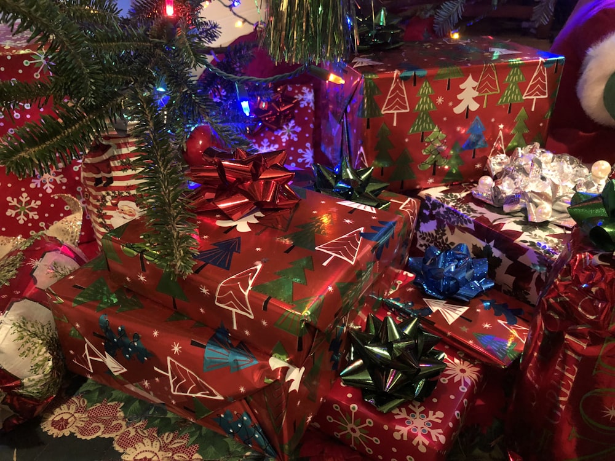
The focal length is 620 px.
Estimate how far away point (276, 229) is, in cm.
63.3
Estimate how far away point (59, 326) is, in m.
0.650
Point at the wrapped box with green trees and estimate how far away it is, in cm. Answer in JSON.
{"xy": [440, 107], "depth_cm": 78.5}
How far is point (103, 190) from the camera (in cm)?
69.2
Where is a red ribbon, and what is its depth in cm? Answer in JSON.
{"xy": [242, 182], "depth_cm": 64.3}
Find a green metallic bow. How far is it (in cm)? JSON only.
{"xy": [393, 362], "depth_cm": 60.4}
